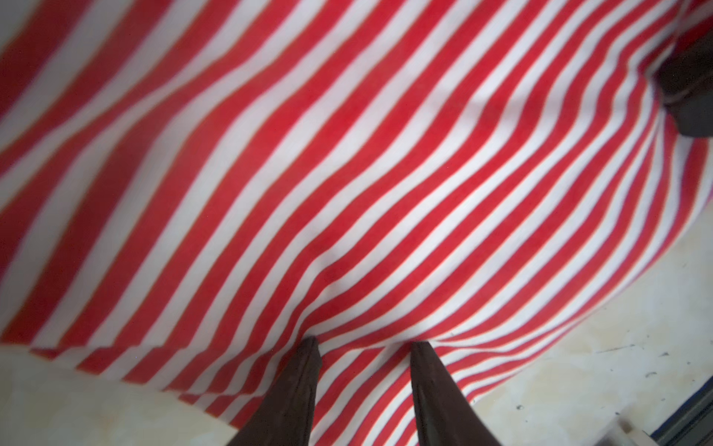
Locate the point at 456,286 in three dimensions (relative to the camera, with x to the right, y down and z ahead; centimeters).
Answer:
(3.6, 2.5, 9.3)

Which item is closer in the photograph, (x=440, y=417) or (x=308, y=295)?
(x=440, y=417)

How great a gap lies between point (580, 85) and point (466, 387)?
119 millimetres

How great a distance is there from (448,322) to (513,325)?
0.031 metres

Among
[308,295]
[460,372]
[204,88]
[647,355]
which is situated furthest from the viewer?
[647,355]

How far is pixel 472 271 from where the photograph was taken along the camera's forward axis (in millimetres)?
92

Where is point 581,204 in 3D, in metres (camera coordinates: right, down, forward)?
(0.076, -0.003, 0.085)

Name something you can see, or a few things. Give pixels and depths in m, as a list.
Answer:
- tabletop (578,367): 0.141 m

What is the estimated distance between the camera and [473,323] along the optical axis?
0.099 meters

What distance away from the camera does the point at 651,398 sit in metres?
0.160

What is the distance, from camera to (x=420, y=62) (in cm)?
6.2

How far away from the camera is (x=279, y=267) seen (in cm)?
8.2

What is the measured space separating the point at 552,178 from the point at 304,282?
0.087 metres

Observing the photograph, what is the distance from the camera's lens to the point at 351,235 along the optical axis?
81mm

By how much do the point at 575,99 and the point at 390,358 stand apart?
10.4 cm

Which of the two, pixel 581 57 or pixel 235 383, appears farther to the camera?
pixel 235 383

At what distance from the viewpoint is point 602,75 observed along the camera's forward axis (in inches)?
2.90

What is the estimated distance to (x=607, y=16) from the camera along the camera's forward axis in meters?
0.070
